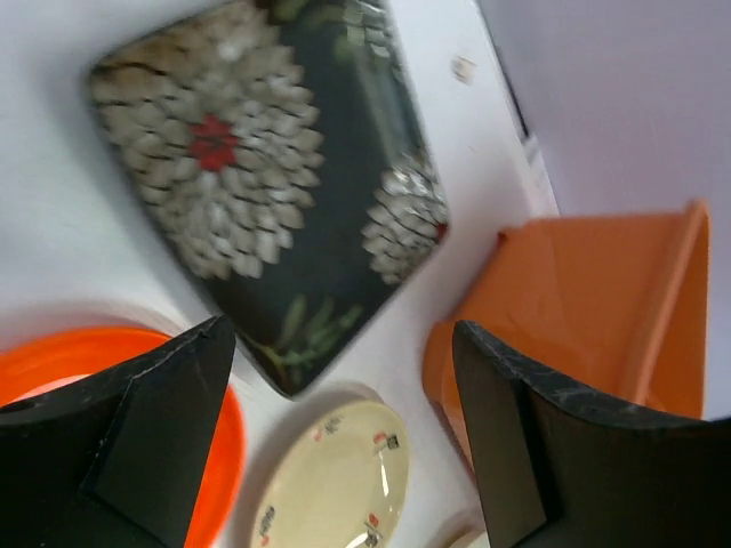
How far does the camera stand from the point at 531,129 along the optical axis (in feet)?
1.678

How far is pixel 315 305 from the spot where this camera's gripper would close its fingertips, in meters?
0.127

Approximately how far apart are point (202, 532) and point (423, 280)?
240mm

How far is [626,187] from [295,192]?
17.01 inches

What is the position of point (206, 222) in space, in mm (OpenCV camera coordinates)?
(-74, -28, 221)

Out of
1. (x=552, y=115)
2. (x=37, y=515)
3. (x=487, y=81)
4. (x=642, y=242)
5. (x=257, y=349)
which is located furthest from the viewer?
(x=552, y=115)

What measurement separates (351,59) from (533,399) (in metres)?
0.241

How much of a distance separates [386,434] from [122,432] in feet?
0.970

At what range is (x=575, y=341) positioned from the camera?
307 mm

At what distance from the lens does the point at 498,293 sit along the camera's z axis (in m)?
0.375

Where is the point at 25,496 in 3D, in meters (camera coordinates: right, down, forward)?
(-0.046, 0.030, 0.061)

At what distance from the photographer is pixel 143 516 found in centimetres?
8.9

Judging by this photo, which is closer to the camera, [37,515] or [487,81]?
[37,515]

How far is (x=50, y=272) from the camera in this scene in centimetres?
18.8

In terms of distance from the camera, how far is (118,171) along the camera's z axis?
0.203m

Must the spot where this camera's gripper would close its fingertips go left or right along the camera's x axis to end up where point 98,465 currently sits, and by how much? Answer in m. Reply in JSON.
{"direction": "left", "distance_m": 0.038}

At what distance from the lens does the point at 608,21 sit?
0.384m

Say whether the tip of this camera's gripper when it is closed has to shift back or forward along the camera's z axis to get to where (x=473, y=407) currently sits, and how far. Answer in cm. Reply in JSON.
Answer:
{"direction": "back", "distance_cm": 3.0}

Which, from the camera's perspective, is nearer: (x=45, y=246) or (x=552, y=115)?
(x=45, y=246)

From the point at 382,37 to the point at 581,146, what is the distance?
1.058 feet

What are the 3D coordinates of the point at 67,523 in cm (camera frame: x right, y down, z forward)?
(-4.6, 3.9, 7.1)

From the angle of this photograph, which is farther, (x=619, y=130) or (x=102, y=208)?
(x=619, y=130)

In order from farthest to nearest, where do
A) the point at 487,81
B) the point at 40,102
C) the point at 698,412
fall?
the point at 698,412 → the point at 487,81 → the point at 40,102

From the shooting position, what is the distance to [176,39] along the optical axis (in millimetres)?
200

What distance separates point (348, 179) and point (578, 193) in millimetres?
392

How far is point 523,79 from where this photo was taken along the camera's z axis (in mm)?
465

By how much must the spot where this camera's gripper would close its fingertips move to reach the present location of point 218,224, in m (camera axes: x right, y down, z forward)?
(-0.064, -0.044, 0.076)
